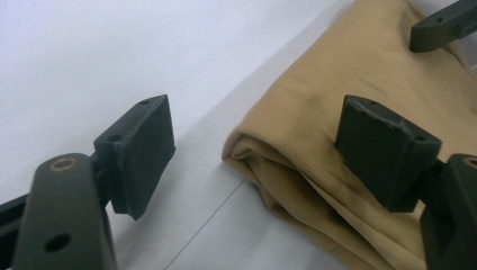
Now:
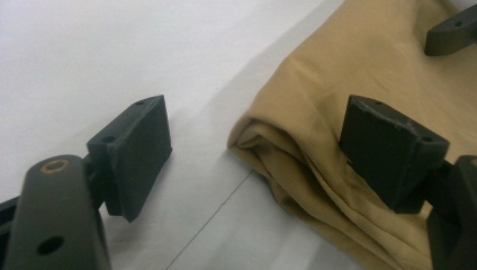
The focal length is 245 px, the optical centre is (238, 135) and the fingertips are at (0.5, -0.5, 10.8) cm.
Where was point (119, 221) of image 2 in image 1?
[124, 222]
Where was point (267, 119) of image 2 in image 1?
[255, 135]
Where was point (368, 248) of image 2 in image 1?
[351, 249]
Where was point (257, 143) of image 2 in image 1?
[248, 155]
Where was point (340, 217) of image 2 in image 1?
[326, 220]
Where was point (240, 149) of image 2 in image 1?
[233, 160]
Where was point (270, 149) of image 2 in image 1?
[260, 160]
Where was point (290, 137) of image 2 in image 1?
[278, 148]
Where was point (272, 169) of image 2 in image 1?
[262, 178]
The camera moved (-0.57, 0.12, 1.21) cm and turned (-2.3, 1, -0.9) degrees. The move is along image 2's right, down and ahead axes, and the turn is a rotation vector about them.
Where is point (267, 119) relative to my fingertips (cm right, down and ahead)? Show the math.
Same point in image 1: (255, 135)
Lens distortion: small
Corrected for the turn = (255, 135) rotated by (2.3, -1, 0.9) degrees = (251, 125)
Disparity in x = 251 - 267 = -16 px
Pixels from centre = 251 - 238 = 13 px
Depth = (focal length * move right - pixels from centre * move ahead) / disparity = (245 * (-0.57) - 13 * 1.21) / (-16) = (-139.65 - 15.73) / (-16) = -155.38 / (-16) = 9.7 cm
Right of the camera = (x - centre x) * depth / focal length = (267 - 238) * 9.7 / 245 = 1.1 cm
Down from the camera = (y - centre y) * depth / focal length = (119 - 135) * 9.7 / 245 = -0.6 cm
From the fingertips = (right, down, depth) - fingertips = (1.1, -0.6, 9.7) - (0.5, -0.5, 10.8) = (0.6, -0.1, -1.1) cm
Between the fingers? yes
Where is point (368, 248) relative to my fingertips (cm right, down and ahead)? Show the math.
Same point in image 1: (351, 249)
Lens distortion: small
Corrected for the turn = (351, 249) rotated by (2.3, -1, 0.9) degrees = (342, 238)
Disparity in x = 342 - 368 = -26 px
Pixels from centre = 342 - 238 = 104 px
Depth = (focal length * move right - pixels from centre * move ahead) / disparity = (245 * (-0.57) - 104 * 1.21) / (-26) = (-139.65 - 125.84) / (-26) = -265.49 / (-26) = 10.2 cm
Right of the camera = (x - centre x) * depth / focal length = (368 - 238) * 10.2 / 245 = 5.4 cm
Down from the camera = (y - centre y) * depth / focal length = (248 - 135) * 10.2 / 245 = 4.7 cm
From the fingertips = (right, down, depth) - fingertips = (5.4, 4.7, 10.2) - (0.5, -0.5, 10.8) = (4.9, 5.2, -0.6) cm
Between the fingers? no
